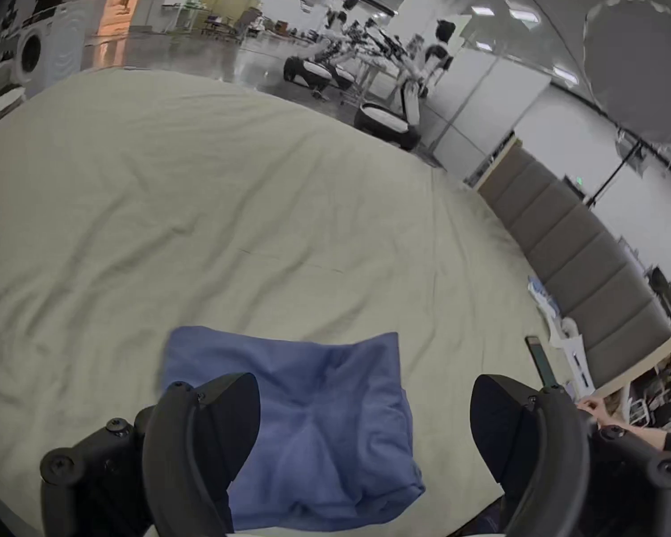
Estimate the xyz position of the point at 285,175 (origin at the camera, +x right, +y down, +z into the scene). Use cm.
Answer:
(-10.0, -18.2, 47.3)

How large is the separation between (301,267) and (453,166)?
10.532ft

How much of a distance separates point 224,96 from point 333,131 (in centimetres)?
38.8

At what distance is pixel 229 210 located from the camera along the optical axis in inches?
13.73

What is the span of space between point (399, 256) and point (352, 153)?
0.421 m

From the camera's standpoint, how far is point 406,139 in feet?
7.689

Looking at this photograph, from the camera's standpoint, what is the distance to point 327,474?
0.176 m

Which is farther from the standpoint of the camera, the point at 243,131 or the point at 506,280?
the point at 506,280

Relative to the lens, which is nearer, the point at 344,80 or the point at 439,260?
the point at 439,260

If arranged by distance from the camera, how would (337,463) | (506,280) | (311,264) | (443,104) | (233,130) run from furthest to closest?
(443,104) → (506,280) → (233,130) → (311,264) → (337,463)

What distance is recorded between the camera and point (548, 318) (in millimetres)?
584

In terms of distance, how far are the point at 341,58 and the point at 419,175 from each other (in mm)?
4583

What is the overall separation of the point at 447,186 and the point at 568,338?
76.2cm

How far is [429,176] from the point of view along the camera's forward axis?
0.932 meters

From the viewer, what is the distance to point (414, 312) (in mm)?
378

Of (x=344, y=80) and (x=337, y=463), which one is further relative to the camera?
(x=344, y=80)

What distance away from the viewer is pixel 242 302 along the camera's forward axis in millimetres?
271

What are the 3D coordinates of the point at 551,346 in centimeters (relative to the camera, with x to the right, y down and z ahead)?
(59.4, 22.7, 51.2)

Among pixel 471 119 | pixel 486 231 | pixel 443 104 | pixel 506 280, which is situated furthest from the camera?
pixel 443 104

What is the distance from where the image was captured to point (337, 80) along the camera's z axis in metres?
3.872

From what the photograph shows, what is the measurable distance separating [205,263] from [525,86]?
3354 mm

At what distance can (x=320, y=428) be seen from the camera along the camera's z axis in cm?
20.6

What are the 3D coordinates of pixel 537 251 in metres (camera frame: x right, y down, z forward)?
(0.835, -0.069, 0.825)
